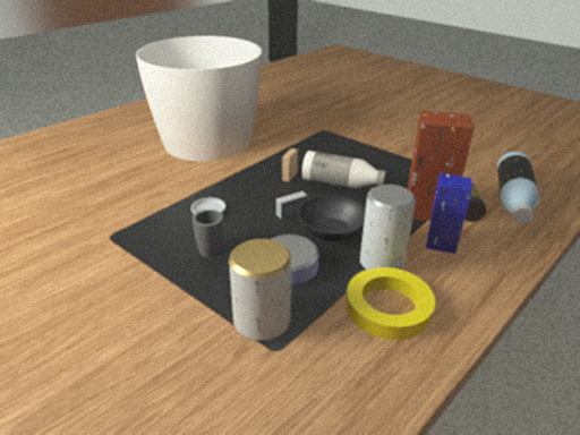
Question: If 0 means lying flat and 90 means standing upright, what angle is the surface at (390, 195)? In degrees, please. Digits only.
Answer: 0

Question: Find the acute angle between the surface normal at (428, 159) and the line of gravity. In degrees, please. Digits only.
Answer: 90

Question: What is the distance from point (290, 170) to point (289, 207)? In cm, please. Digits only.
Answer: 13

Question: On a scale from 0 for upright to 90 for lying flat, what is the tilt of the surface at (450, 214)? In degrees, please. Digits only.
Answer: 0

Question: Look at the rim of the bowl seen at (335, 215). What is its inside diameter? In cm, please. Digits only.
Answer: 11

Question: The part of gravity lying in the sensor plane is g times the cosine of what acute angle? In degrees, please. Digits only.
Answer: 33

